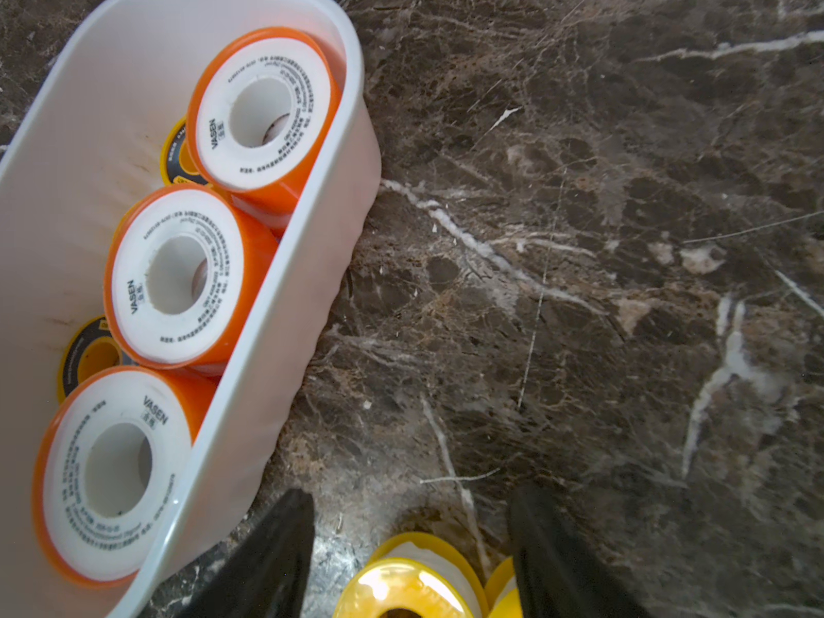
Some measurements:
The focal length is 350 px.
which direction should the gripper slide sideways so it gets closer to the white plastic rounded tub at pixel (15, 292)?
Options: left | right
left

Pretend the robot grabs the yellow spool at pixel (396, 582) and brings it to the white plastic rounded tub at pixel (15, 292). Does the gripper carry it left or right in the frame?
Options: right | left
left

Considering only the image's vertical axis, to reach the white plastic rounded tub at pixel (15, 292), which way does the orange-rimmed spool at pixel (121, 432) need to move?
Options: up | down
up

